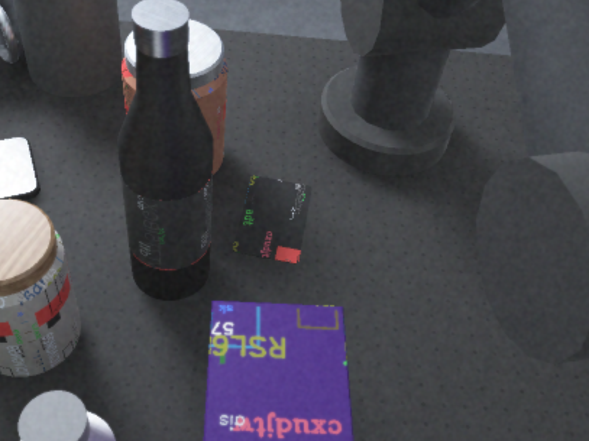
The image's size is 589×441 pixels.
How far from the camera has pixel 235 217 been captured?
0.581m

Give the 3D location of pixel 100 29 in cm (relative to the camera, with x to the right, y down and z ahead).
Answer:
(-17.3, -17.0, 61.4)

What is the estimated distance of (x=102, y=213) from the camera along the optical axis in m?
0.568

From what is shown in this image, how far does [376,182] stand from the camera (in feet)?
2.050

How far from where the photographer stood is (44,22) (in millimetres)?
589

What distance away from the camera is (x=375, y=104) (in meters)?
0.604

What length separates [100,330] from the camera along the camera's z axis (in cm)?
50.0

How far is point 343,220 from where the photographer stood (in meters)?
0.592

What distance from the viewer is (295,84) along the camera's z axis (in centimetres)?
69.9

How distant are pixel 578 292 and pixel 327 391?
113mm

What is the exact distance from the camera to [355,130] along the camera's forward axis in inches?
24.15

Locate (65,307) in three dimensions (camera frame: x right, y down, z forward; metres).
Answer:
(-0.148, 0.056, 0.446)

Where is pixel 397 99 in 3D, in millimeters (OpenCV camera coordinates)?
(86, -103, 592)
